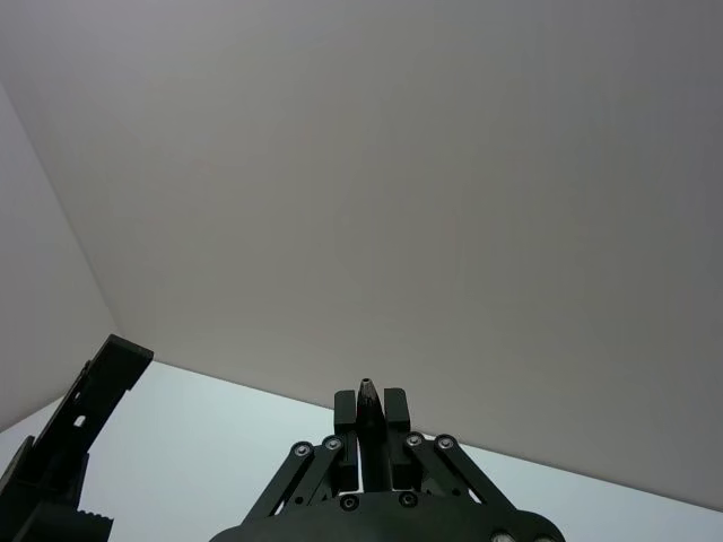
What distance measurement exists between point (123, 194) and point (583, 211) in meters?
0.579

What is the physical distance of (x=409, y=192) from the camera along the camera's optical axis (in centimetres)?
36.7

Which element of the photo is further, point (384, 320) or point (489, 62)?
point (384, 320)

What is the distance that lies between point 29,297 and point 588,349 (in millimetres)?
781

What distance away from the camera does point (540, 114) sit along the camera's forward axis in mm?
287

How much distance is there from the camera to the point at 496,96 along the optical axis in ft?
0.970

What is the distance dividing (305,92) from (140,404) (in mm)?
551

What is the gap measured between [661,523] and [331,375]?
0.345m

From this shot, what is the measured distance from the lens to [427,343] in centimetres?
43.6

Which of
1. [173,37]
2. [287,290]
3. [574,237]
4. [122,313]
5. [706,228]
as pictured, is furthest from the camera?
[122,313]

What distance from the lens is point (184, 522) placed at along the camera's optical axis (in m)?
0.473

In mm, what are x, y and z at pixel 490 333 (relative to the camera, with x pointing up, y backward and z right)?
(-55, -389, 115)

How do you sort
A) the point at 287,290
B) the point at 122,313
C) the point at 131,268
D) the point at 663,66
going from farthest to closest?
the point at 122,313
the point at 131,268
the point at 287,290
the point at 663,66

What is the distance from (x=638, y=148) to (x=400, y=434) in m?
0.230

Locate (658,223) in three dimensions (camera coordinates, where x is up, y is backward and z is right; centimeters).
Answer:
(3.1, -27.9, 18.9)

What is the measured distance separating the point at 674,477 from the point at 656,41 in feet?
1.079

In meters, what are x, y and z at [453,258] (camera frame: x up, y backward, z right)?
(0.011, -0.374, 0.079)

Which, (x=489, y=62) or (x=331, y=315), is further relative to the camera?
(x=331, y=315)

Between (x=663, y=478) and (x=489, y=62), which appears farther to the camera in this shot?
(x=663, y=478)

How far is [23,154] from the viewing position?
2.199 ft

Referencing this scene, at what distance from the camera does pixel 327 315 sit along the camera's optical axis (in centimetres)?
49.7

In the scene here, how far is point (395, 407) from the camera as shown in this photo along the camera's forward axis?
16.3 cm

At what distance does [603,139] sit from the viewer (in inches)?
10.77
